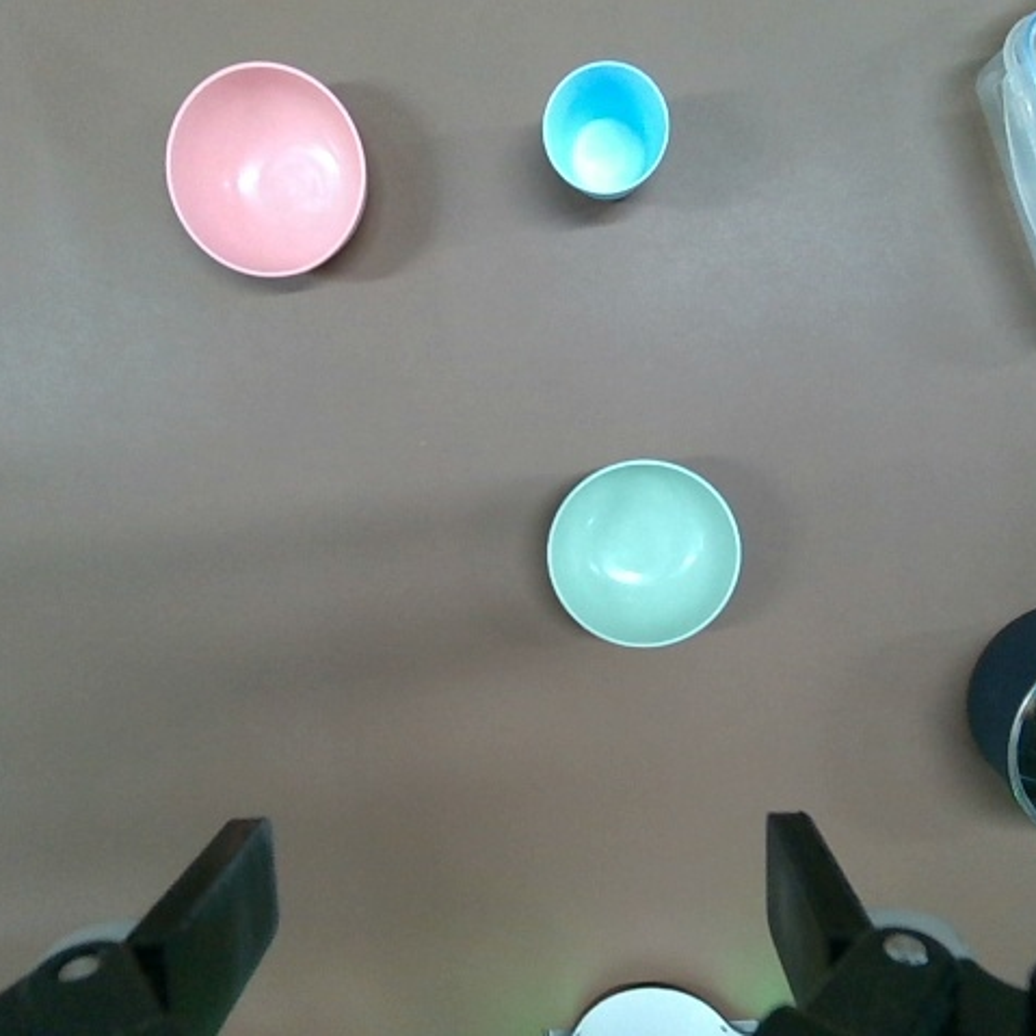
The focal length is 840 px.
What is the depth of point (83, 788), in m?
0.704
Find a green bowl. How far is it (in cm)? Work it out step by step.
Pixel: (643, 537)
Edges: (548, 552), (740, 552)
Size in pixels = 740 − 548 = 192 px
Actual size ≈ 14.0 cm
Distance from the camera = focal length × actual size ÷ size in pixels = 840 × 14.0 ÷ 192 = 61.2 cm
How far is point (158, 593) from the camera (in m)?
0.666
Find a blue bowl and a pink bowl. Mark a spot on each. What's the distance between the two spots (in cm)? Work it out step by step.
Blue bowl: pixel (604, 115), depth ≈ 56.5 cm
Pink bowl: pixel (262, 154), depth ≈ 58.1 cm
Offset across the image ≈ 23.9 cm
Depth offset = 58.1 − 56.5 = 1.6 cm
Straight-line distance = √(offset across the image² + depth offset²) = √(23.9² + 1.6²) = 24.0 cm
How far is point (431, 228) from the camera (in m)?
0.599
